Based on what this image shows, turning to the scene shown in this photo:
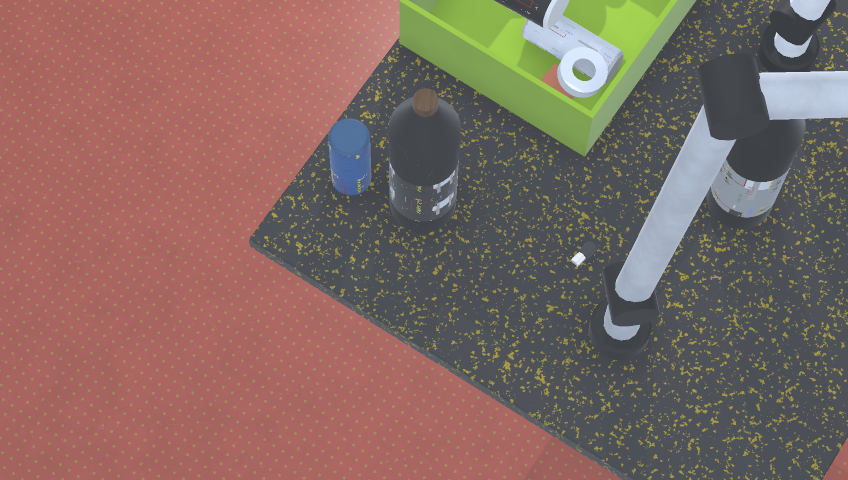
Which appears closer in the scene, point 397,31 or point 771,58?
point 771,58

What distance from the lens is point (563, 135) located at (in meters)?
2.656

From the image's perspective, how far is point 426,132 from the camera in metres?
2.384

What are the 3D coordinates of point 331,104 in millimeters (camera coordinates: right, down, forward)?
(-164, -240, 3532)

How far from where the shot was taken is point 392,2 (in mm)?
3609

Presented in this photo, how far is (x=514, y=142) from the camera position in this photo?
8.786 feet

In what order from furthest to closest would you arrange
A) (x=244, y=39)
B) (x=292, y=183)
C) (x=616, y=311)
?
(x=244, y=39) > (x=292, y=183) > (x=616, y=311)

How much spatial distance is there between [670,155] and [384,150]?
1.256 feet

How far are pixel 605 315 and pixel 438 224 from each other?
256 mm

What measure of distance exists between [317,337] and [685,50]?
93.6 centimetres

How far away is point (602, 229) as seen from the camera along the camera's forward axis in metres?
2.632

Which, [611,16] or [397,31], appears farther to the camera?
[397,31]

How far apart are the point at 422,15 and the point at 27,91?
115.7cm

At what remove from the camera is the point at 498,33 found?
2735 mm

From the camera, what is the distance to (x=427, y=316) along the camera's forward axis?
2585 mm

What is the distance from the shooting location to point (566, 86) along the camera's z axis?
8.643 ft

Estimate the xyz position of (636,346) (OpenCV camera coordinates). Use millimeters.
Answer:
(270, 135, 2536)

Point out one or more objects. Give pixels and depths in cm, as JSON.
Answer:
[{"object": "bottle", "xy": [423, 162], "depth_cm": 241.7}, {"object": "plug", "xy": [584, 253], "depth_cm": 260.4}]
